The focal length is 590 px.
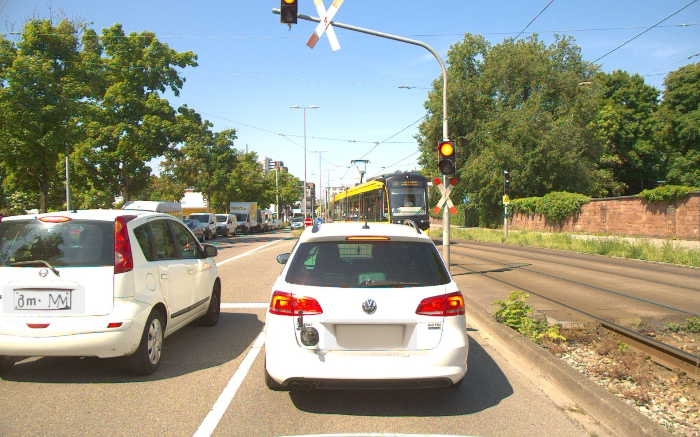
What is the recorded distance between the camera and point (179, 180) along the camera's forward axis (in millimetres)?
45959

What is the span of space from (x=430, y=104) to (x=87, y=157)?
36130 millimetres

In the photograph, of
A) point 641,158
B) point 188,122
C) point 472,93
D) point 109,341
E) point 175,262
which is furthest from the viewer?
point 641,158

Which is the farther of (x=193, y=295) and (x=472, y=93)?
(x=472, y=93)

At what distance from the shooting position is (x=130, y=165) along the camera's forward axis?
33455 millimetres

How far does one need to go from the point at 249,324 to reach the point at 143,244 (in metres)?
2.99

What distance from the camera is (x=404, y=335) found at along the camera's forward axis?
4.60m

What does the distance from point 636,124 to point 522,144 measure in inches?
1286

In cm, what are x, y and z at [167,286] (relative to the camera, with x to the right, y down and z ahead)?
(-191, 69, 597)

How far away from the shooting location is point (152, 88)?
34.8 m

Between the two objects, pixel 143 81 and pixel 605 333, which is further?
pixel 143 81

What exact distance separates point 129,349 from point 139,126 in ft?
113

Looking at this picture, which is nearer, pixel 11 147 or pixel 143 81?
pixel 11 147

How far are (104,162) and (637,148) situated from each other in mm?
67285

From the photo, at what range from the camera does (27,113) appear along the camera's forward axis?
23424mm

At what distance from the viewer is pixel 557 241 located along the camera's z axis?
2447 centimetres

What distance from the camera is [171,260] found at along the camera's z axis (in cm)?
633

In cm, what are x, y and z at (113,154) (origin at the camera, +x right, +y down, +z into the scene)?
(-1349, -323, 3280)

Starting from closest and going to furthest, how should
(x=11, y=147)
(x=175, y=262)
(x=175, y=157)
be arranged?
(x=175, y=262) → (x=11, y=147) → (x=175, y=157)

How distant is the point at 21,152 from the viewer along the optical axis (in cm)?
2201

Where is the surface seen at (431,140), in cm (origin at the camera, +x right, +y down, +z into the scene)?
(763, -715, 5934)

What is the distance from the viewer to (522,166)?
51.0m

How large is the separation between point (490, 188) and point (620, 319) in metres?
44.8
